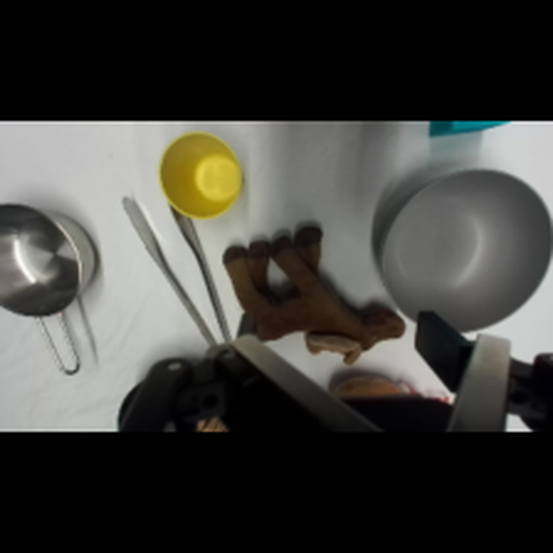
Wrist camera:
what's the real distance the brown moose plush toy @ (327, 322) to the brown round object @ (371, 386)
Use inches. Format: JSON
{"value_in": 5.0}
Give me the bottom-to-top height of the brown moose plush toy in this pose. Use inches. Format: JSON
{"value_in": 2.0}
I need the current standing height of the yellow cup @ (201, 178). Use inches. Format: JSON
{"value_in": 2.6}
